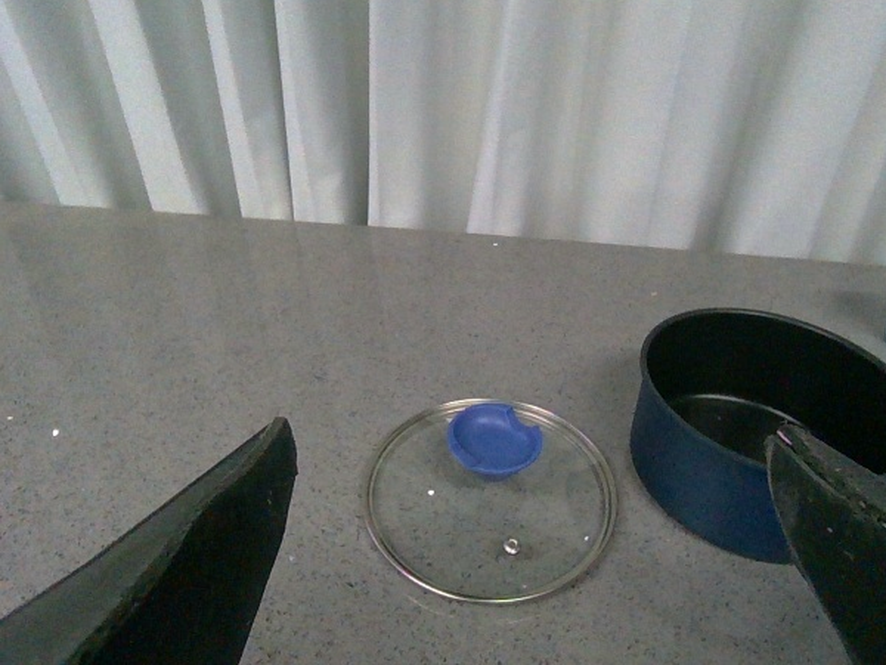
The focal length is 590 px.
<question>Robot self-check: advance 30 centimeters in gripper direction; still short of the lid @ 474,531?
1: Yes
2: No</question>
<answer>2: No</answer>
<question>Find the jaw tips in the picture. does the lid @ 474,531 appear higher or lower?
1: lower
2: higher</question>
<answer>1: lower</answer>
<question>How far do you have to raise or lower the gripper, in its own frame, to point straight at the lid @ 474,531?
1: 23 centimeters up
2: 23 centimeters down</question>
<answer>2: 23 centimeters down</answer>
